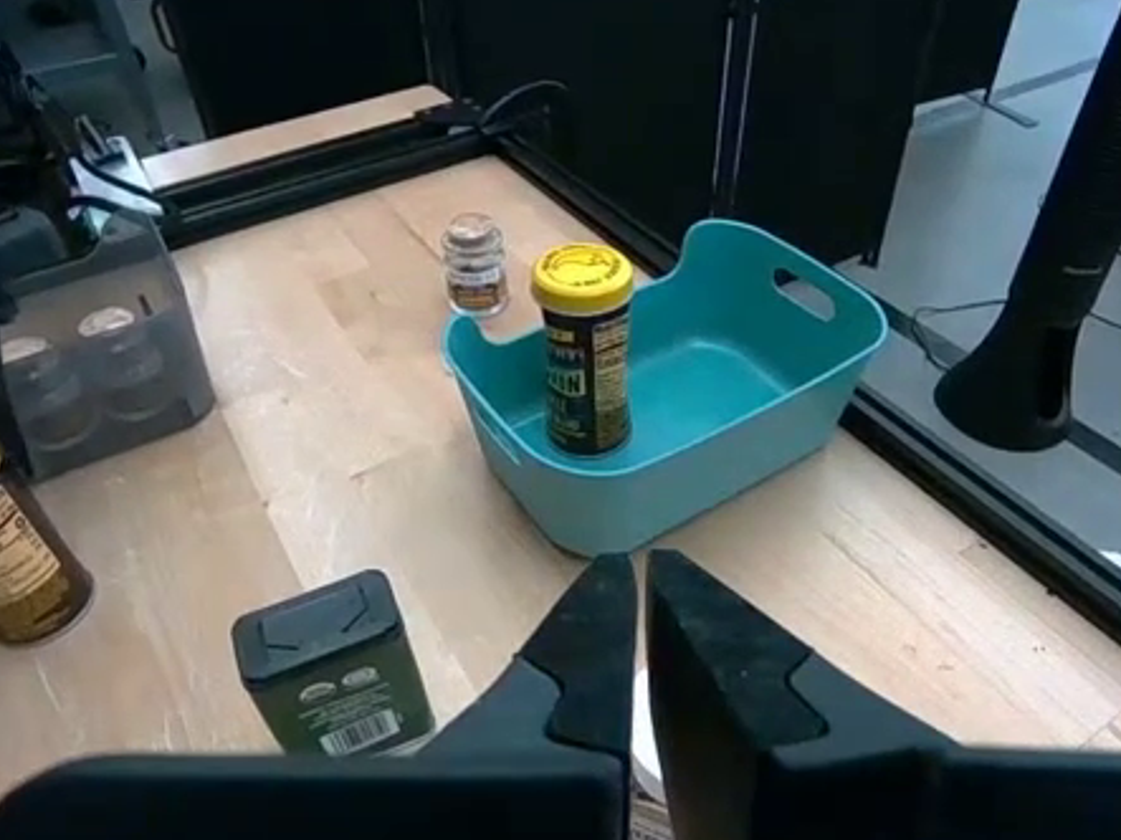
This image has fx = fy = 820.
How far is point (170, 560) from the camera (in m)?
0.416
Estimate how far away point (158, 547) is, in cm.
42.2
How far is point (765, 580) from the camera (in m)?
0.392
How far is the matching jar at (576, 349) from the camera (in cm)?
40.5
